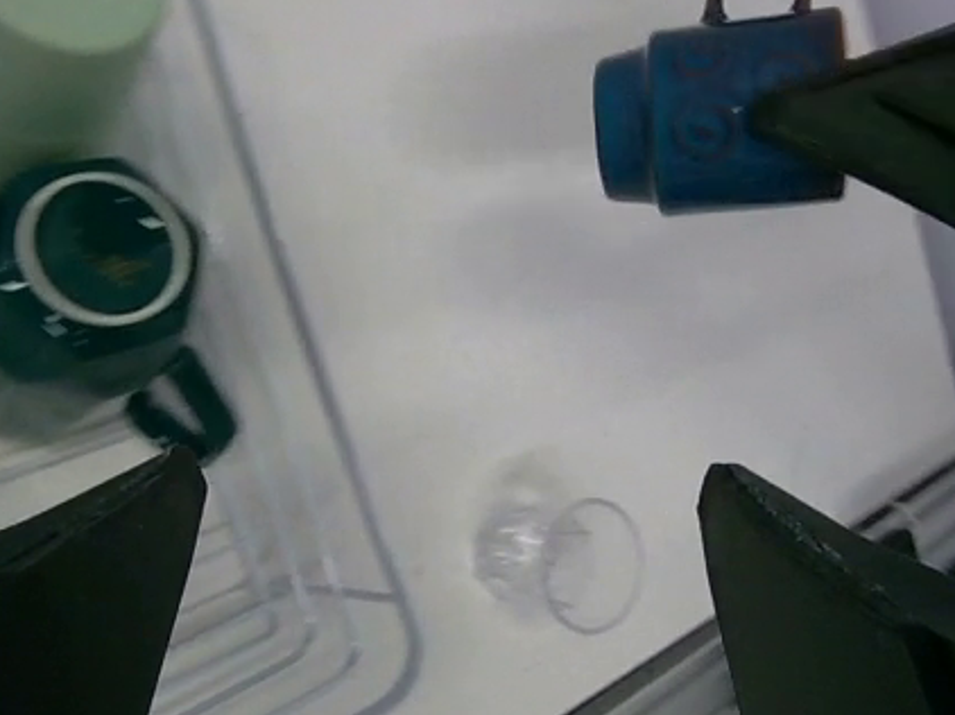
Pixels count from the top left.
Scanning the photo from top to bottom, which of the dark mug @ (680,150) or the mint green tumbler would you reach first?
the mint green tumbler

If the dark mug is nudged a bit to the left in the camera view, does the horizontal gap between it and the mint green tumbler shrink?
yes

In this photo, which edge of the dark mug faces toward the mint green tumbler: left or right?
left

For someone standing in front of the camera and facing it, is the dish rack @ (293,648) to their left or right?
right

